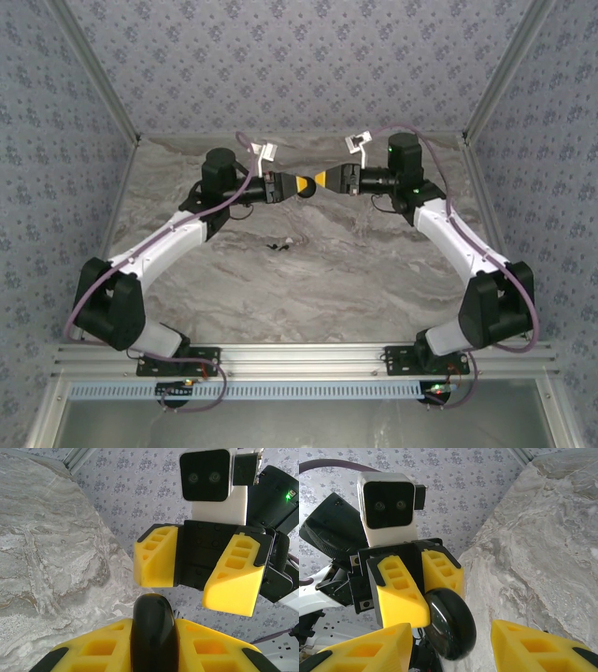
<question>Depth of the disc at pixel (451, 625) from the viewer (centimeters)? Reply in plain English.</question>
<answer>The disc at pixel (451, 625) appears at a camera distance of 11cm.</answer>
